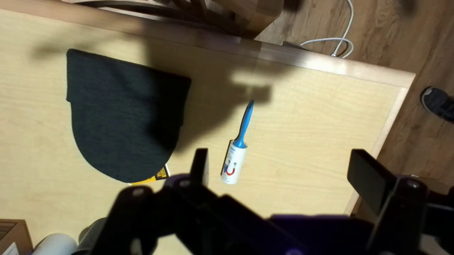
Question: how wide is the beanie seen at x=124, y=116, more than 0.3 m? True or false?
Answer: False

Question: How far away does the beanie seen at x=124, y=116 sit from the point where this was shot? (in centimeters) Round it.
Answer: Approx. 45 cm

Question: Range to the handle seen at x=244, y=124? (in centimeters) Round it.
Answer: Approx. 47 cm

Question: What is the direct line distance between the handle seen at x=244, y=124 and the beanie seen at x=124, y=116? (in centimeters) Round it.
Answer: Approx. 21 cm

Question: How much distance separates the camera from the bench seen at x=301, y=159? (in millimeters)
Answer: Approx. 513 mm

